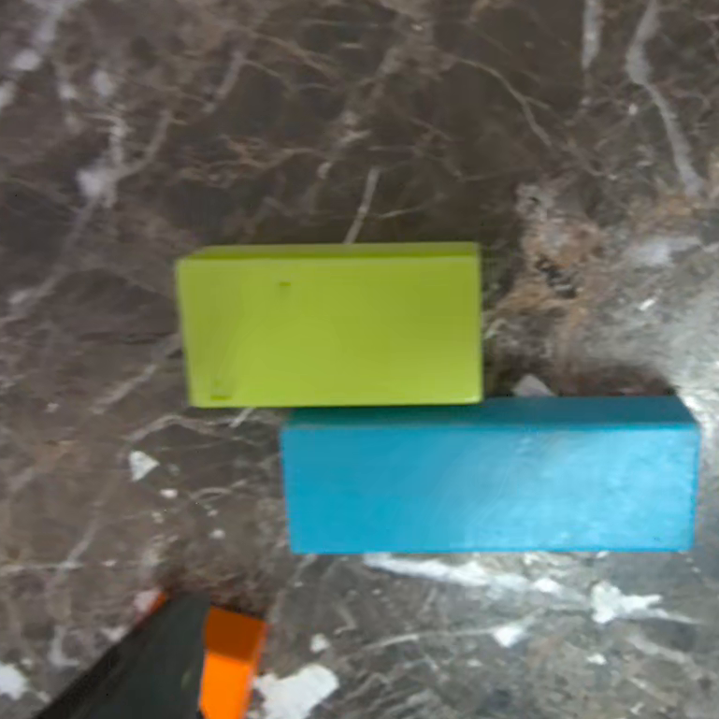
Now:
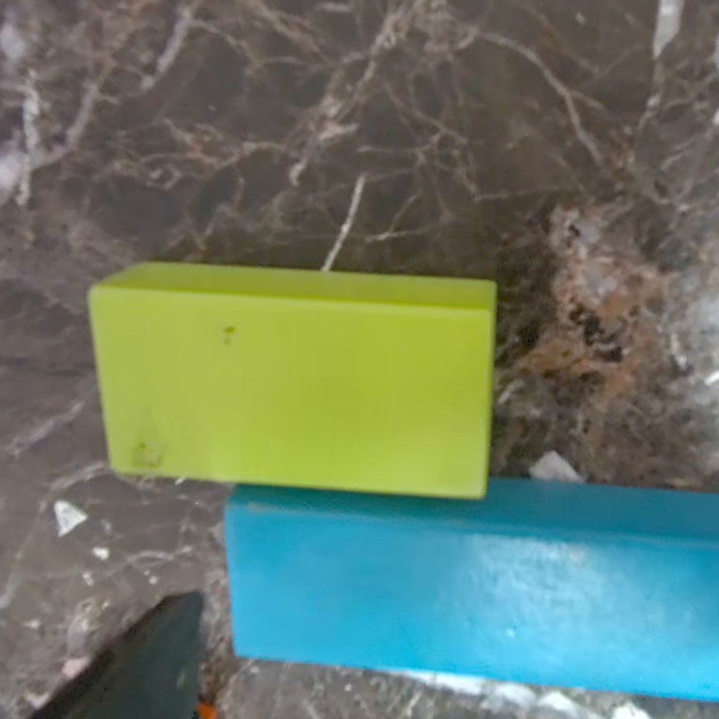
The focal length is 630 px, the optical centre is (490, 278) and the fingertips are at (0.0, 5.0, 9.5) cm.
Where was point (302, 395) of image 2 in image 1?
[341, 332]
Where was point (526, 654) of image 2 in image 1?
[520, 530]
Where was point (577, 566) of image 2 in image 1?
[554, 452]
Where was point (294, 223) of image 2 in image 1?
[323, 208]
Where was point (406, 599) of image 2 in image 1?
[424, 492]
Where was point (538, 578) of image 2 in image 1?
[524, 464]
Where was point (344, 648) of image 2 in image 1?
[379, 539]
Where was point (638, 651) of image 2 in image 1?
[604, 519]
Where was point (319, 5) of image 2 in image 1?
[338, 44]
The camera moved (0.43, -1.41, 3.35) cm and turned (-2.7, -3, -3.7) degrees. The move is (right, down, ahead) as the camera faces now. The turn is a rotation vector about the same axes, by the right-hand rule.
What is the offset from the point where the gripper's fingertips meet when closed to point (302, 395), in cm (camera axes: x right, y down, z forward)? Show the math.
Match in image 1: (341, 332)
Lens distortion: small
With the camera's turn undone = (341, 332) rotated by (2.7, 3, 3.7) degrees = (374, 293)
Shift in y = 293 − 395 = -102 px
Pixels from centre = 293 − 278 = 15 px
Depth = (focal length × move down − pixels from centre × move ahead) / shift = (630 × (-1.41) − 15 × 3.35) / (-102) = (-888.3 − 50.25) / (-102) = -938.55 / (-102) = 9.2 cm
Right of the camera = (x − centre x) × depth / focal length = (302 − 490) × 9.2 / 630 = -2.7 cm
Down from the camera = (y − centre y) × depth / focal length = (395 − 278) × 9.2 / 630 = 1.7 cm
From the fingertips = (right, down, depth) − fingertips = (-2.7, 1.7, 9.2) − (0.0, 5.0, 9.5) = (-2.7, -3.3, -0.3) cm
Between the fingers? no
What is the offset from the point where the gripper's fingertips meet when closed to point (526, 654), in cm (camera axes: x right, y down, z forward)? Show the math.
Match in image 1: (520, 530)
Lens distortion: small
With the camera's turn undone = (520, 530) rotated by (2.7, 3, 3.7) degrees = (537, 499)
Shift in y = 499 − 654 = -155 px
Pixels from centre = 499 − 278 = 221 px
Depth = (focal length × move down − pixels from centre × move ahead) / shift = (630 × (-1.41) − 221 × 3.35) / (-155) = (-888.3 − 740.35) / (-155) = -1628.65 / (-155) = 10.5 cm
Right of the camera ≈ 0.6 cm
Down from the camera ≈ 5.9 cm
From the fingertips = (right, down, depth) − fingertips = (0.6, 5.9, 10.5) − (0.0, 5.0, 9.5) = (0.6, 0.9, 1.0) cm
Between the fingers? maybe
